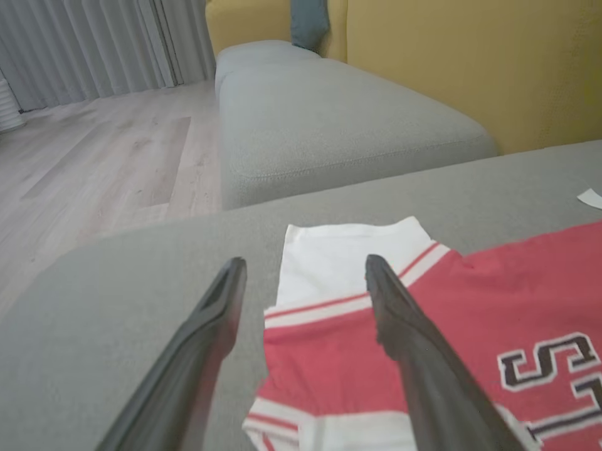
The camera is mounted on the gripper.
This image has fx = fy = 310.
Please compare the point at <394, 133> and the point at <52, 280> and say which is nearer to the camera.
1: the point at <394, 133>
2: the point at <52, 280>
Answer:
2
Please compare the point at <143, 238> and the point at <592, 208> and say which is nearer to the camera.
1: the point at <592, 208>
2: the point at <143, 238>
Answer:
1
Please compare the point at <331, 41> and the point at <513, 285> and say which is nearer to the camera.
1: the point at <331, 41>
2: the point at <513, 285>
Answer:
2
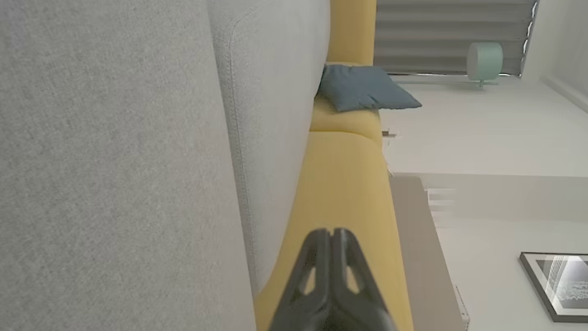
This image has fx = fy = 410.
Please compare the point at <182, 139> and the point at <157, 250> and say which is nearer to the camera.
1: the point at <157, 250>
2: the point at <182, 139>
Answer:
1
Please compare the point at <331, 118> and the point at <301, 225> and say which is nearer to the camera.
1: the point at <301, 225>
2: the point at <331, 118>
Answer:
1
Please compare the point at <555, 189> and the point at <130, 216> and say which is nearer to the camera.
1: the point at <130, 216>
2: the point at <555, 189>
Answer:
1
